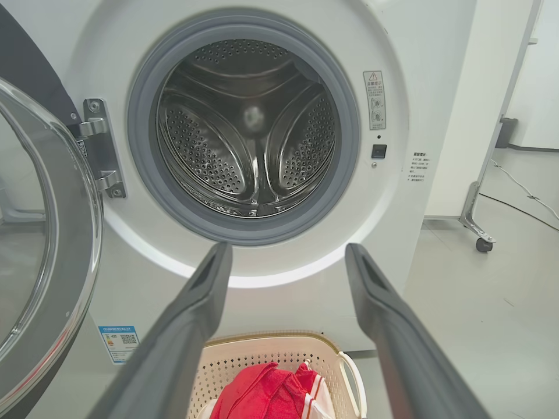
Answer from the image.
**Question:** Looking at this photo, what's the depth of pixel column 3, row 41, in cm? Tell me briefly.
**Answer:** About 23.6cm.

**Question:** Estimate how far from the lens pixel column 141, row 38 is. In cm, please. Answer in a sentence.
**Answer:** That's 32.7cm.

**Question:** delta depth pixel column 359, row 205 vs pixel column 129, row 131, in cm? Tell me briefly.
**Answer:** Something like 7.0cm.

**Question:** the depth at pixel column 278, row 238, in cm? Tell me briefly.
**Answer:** Close to 45.6cm.

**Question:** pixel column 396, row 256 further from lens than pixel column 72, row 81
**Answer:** yes

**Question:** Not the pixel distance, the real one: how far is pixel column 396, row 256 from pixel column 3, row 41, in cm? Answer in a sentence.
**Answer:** They're about 54.4cm apart.

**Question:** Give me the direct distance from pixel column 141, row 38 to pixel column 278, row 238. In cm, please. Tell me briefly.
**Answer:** approx 32.1cm

